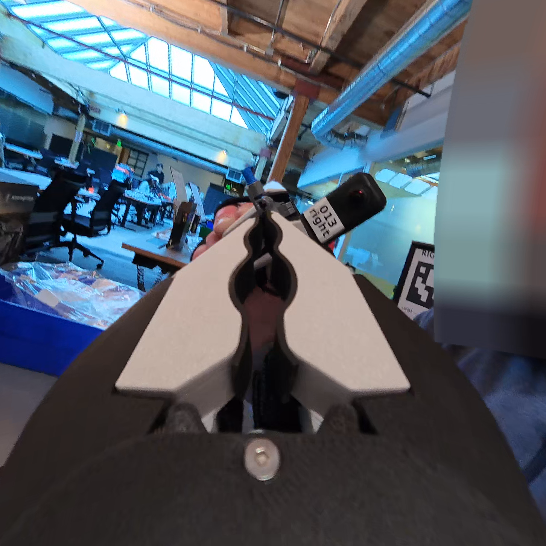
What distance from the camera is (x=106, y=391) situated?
0.211 feet

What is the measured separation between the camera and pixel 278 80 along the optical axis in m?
3.86

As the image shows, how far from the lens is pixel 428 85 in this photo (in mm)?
3290

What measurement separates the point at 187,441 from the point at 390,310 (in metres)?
0.06

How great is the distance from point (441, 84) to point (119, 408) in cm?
405.4

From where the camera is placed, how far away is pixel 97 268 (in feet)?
10.69

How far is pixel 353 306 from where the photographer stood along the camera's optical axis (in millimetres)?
85

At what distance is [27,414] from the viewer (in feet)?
1.32

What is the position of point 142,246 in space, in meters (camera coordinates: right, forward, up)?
(-0.757, 1.719, 0.165)

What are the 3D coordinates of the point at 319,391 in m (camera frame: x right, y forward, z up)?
(0.010, 0.070, -0.026)

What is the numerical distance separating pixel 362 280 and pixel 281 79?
15.074 ft

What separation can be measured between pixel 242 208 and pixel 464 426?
19.4 cm

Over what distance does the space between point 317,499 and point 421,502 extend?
0.050 feet

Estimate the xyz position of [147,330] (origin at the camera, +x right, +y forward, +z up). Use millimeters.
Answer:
(-32, 77, -14)

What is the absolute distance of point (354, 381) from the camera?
68 millimetres

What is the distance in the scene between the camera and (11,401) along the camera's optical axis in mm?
413

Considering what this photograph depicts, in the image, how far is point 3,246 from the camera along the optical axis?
0.55 metres

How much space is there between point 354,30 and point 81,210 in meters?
3.78
